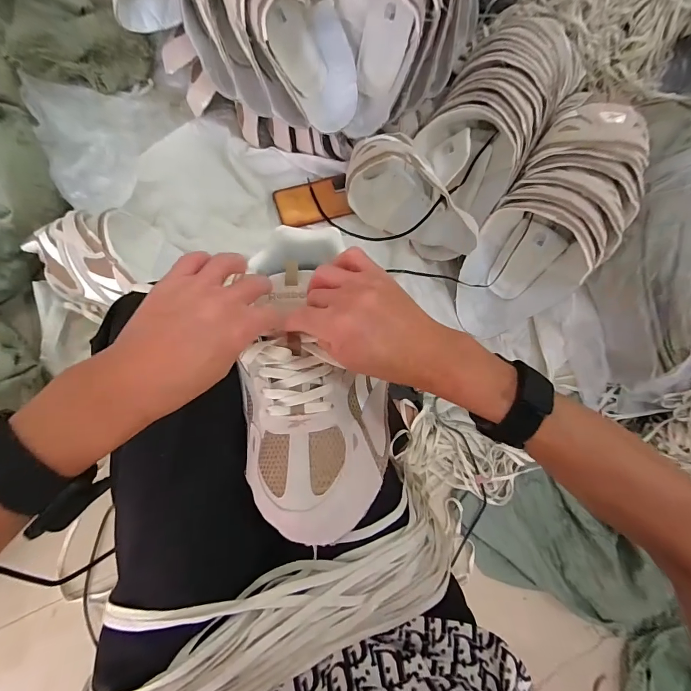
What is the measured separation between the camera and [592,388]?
78.1 cm

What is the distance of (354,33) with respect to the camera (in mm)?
611

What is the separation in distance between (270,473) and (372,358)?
0.130 metres

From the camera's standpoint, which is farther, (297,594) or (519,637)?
(519,637)

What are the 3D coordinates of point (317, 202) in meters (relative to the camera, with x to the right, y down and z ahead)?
(-0.054, -0.273, 0.715)

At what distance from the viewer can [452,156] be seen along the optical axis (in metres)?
0.664

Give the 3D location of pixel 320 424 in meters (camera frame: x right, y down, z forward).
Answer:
(-0.020, 0.064, 0.303)

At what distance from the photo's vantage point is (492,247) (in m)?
0.696

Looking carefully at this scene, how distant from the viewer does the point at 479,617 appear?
0.681 meters

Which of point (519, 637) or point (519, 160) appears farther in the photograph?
point (519, 637)

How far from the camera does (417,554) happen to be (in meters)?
0.324

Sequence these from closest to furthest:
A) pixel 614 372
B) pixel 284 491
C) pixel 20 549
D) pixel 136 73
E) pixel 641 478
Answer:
1. pixel 641 478
2. pixel 284 491
3. pixel 20 549
4. pixel 136 73
5. pixel 614 372

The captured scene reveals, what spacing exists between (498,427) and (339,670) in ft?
0.729

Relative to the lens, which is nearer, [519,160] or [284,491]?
[284,491]

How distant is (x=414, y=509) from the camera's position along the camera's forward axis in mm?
362

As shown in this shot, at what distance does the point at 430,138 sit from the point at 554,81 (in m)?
0.215

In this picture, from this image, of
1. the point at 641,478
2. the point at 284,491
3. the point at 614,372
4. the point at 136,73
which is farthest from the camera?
the point at 614,372

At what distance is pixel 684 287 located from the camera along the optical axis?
1.969 feet

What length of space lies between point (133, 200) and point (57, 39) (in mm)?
280

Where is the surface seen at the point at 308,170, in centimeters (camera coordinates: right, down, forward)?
(-6.8, -32.6, 69.7)

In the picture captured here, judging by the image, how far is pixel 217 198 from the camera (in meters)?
0.663

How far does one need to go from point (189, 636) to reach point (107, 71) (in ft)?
2.796

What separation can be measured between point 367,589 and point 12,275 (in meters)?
0.689
